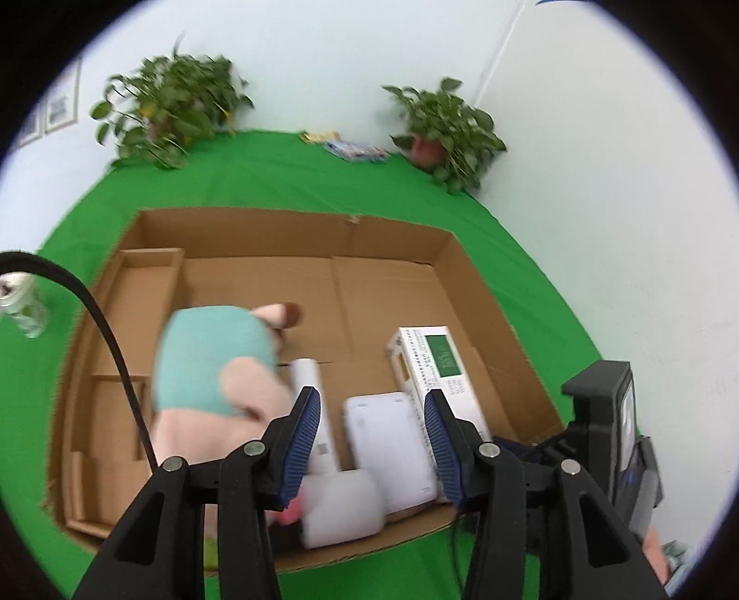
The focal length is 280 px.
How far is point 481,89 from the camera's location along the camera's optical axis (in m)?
0.787

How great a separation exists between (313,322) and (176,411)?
19.9 cm

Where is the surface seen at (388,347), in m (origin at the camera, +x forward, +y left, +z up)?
(0.317, -0.018, -0.031)

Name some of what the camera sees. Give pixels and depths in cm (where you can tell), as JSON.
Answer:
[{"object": "small patterned packet", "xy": [356, 150], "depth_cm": 76.0}, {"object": "teal cap", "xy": [208, 365], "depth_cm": 14.5}, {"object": "open cardboard box", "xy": [407, 231], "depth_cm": 39.4}, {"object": "can", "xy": [23, 305]}, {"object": "green label", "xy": [444, 355], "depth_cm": 28.4}, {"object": "white hair dryer", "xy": [342, 508], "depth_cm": 15.3}]

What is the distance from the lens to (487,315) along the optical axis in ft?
1.129

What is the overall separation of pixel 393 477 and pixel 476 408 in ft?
0.351

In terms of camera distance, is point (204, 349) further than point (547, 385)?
No

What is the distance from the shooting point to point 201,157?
0.542 meters

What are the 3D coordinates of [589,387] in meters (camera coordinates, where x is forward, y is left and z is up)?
(0.109, -0.109, -0.034)

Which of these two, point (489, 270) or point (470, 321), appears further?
point (489, 270)

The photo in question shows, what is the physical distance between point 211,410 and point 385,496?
146 mm

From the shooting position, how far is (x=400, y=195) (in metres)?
0.670

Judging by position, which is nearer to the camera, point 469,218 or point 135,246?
point 135,246

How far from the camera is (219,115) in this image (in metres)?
0.610

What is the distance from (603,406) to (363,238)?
34.7 cm

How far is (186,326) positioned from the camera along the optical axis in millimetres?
159

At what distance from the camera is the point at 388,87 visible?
724mm

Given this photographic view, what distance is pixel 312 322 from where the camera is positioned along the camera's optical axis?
0.313 metres
